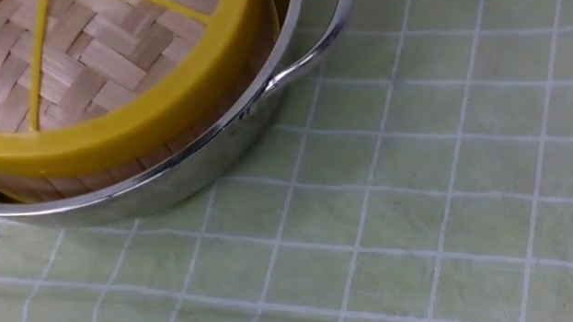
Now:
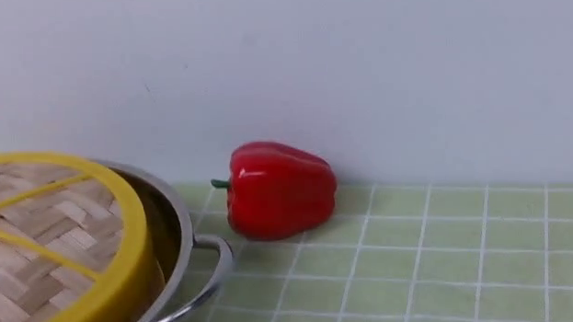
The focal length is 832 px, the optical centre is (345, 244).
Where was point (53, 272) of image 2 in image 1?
[160, 19]
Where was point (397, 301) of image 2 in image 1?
[543, 10]
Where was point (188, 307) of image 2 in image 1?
[313, 53]
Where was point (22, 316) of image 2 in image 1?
[138, 74]
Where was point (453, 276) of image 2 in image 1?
out of view
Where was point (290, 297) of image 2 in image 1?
[416, 13]
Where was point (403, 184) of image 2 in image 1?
out of view
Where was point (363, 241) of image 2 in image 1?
out of view
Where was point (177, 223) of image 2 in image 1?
out of view
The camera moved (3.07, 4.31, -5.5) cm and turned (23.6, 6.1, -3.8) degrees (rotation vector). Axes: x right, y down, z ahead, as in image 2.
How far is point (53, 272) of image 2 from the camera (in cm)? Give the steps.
Same point in image 1: (160, 19)
Lens distortion: small
Without the rotation = (160, 19) rotated by (-23.6, -6.1, 3.8) degrees = (74, 352)
Disparity in y = 352 - 272 = 80 px
Pixels from centre = 352 - 244 = 108 px
Depth = (focal length * move down - pixels from centre * move ahead) / disparity = (832 * 4.31 - 108 * (-5.5)) / 80 = (3585.92 - (-594)) / 80 = 4179.92 / 80 = 52.2 cm
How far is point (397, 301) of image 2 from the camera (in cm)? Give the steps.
Same point in image 1: (543, 10)
Lens distortion: small
Without the rotation = (543, 10) rotated by (-23.6, -6.1, 3.8) degrees = (450, 371)
Disparity in y = 371 - 301 = 70 px
Pixels from centre = 371 - 244 = 127 px
Depth = (focal length * move down - pixels from centre * move ahead) / disparity = (832 * 4.31 - 127 * (-5.5)) / 70 = (3585.92 - (-698.5)) / 70 = 4284.42 / 70 = 61.2 cm
